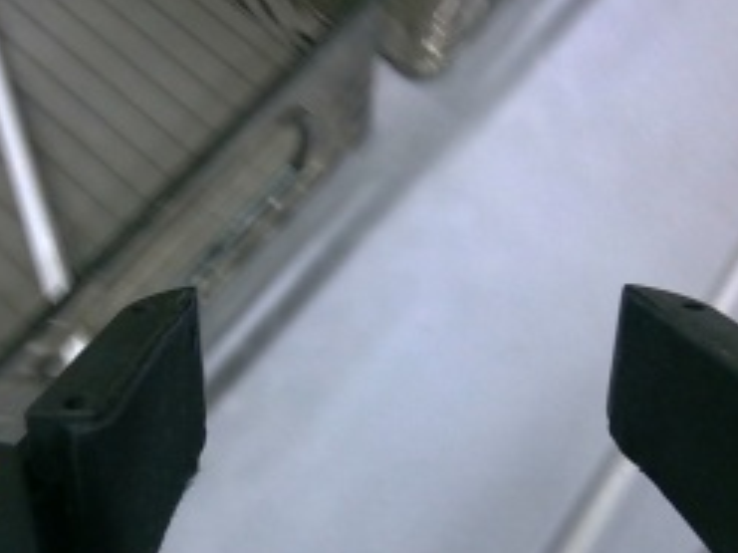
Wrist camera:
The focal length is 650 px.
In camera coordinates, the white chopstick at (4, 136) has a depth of 20.2 centimeters.
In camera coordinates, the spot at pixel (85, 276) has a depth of 12.1 centimeters.
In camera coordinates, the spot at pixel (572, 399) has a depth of 19.5 centimeters.
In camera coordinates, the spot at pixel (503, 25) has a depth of 21.9 centimeters.
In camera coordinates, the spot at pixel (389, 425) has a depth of 19.2 centimeters.
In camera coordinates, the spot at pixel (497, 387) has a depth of 19.5 centimeters.
